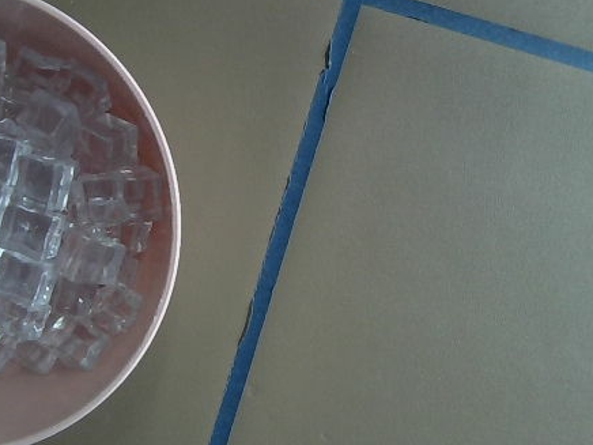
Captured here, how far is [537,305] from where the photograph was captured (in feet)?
1.200

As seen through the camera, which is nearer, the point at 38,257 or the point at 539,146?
the point at 38,257

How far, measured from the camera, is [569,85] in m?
0.357

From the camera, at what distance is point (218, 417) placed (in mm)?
360

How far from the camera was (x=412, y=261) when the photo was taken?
1.181ft

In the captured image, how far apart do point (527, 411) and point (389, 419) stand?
0.078 m

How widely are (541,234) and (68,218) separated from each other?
255mm

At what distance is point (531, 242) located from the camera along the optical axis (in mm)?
363

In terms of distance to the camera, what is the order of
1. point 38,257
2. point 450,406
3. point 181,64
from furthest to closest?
1. point 450,406
2. point 181,64
3. point 38,257

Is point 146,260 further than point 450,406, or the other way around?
point 450,406

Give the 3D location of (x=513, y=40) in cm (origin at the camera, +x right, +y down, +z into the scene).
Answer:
(11.8, -9.9, 35.3)

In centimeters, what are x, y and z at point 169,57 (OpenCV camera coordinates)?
(-7.0, -9.1, 34.4)

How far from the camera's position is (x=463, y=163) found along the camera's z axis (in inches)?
14.06

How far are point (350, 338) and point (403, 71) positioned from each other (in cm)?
15.2

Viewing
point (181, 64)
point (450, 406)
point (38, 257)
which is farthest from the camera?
point (450, 406)

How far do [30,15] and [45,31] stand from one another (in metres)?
0.014

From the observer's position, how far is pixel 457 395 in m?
0.367

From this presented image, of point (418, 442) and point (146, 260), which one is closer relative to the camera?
point (146, 260)

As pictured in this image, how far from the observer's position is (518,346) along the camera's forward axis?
367mm

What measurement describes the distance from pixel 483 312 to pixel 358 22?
176mm

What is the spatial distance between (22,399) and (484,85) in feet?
0.956

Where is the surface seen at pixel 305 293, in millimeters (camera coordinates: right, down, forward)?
(5, 40, 358)

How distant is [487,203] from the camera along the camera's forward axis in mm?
360
